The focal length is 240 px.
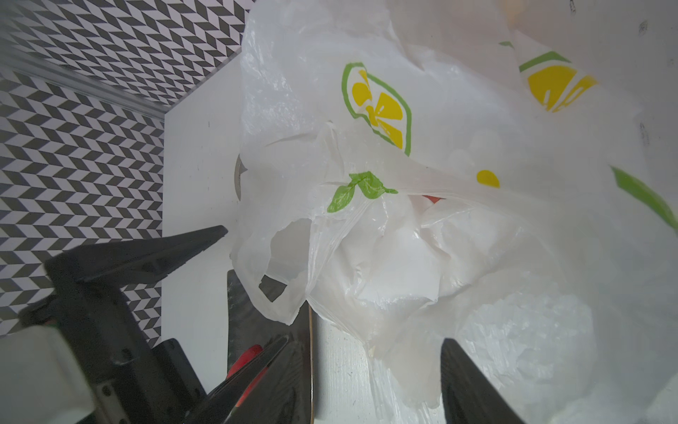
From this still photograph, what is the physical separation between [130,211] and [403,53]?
32.74 inches

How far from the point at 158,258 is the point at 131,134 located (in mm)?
731

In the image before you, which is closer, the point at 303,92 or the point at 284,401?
the point at 284,401

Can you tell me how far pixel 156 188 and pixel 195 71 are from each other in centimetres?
34.7

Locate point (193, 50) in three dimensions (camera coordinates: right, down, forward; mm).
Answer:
(-328, -321, 482)

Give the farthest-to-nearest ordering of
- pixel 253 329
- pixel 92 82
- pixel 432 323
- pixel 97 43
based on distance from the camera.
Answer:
pixel 92 82
pixel 97 43
pixel 253 329
pixel 432 323

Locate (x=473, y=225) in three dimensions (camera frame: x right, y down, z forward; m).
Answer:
(0.103, 0.006, 0.205)

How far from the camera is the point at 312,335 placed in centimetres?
31.7

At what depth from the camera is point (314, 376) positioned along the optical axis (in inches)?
12.52

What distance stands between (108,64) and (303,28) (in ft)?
2.135

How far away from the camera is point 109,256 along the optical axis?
0.146m

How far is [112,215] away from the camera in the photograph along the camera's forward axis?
61.3 cm

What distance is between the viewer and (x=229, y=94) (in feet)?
1.583

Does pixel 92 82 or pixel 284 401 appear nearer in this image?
pixel 284 401

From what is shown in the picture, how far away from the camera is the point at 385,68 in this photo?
0.110 metres

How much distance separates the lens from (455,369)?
0.253 feet

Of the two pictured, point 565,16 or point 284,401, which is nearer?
point 284,401

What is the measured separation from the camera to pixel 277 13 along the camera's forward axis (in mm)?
153

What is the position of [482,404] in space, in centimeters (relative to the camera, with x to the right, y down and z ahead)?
(3.3, 4.5, 6.2)

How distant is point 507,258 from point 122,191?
87.0 cm

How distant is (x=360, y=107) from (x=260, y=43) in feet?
0.316

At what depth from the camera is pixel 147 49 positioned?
47.8 cm

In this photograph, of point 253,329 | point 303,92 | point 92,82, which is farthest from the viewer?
point 92,82
